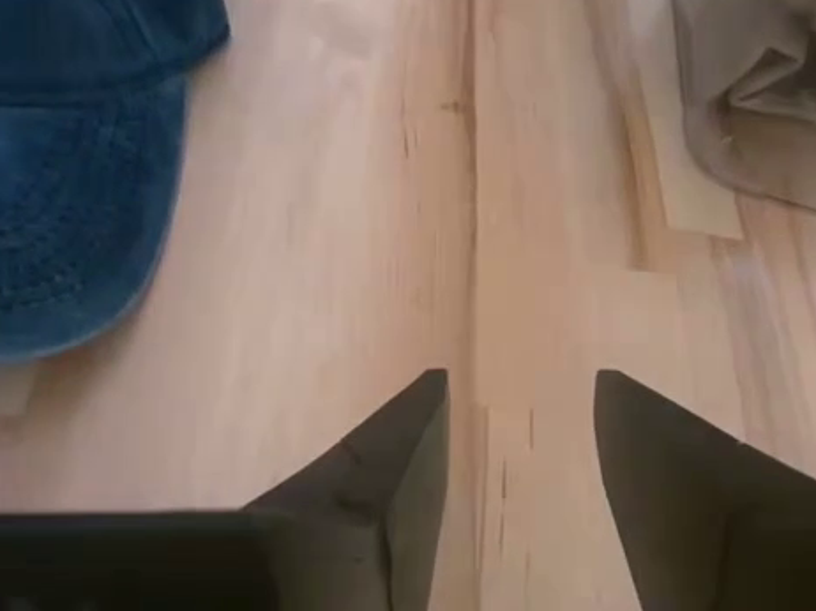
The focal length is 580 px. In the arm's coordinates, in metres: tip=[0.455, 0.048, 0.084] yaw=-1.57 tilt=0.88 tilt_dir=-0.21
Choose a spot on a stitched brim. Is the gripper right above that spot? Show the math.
Stitched brim: pixel (45, 181)
Where the gripper would land: (438, 484)
Error right in the picture ≈ -0.136 m
Error up in the picture ≈ 0.083 m
Picture right, in the arm's axes = (cos(yaw), sin(yaw)) = (cos(-1.57), sin(-1.57)) = (0.001, -1.000)
Picture up, in the arm's axes = (-sin(yaw), cos(yaw)) = (1.000, 0.001)
Move = error right × picture right + error up × picture up = -0.136 × (0.001, -1.000) + 0.083 × (1.000, 0.001) = (0.083, 0.136) m
Goal = tip + move = (0.455, 0.048) + (0.083, 0.136) = (0.538, 0.184) m
Distance to move = √(0.083² + 0.136²) = 0.159 m
Lined up (within 0.02 m)? 0.159 ≥ 0.02, so no
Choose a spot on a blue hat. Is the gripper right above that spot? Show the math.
Blue hat: pixel (57, 55)
Where the gripper would land: (438, 484)
Error right in the picture ≈ -0.141 m
Error up in the picture ≈ 0.124 m
Picture right, in the arm's axes = (cos(yaw), sin(yaw)) = (cos(-1.57), sin(-1.57)) = (0.001, -1.000)
Picture up, in the arm's axes = (-sin(yaw), cos(yaw)) = (1.000, 0.001)
Move = error right × picture right + error up × picture up = -0.141 × (0.001, -1.000) + 0.124 × (1.000, 0.001) = (0.124, 0.141) m
Goal = tip + move = (0.455, 0.048) + (0.124, 0.141) = (0.579, 0.189) m
Distance to move = √(0.124² + 0.141²) = 0.188 m
Lined up (within 0.02 m)? 0.188 ≥ 0.02, so no
